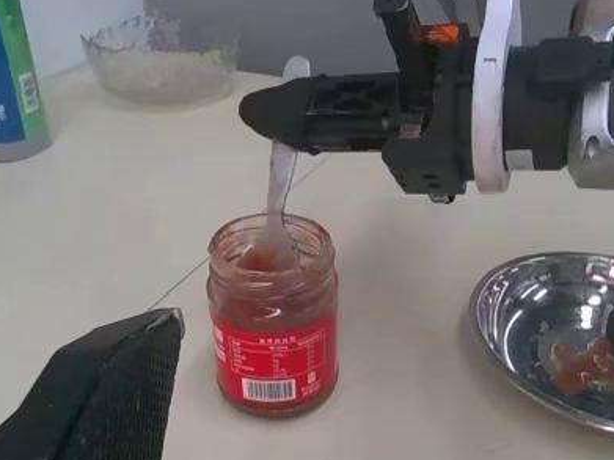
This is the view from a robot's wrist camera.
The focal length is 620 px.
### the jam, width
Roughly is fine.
approx. 0.05 meters

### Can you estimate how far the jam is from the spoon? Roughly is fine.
approx. 0.05 meters

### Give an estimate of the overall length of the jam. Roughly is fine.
approx. 0.09 meters

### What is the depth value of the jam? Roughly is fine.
approx. 0.25 meters

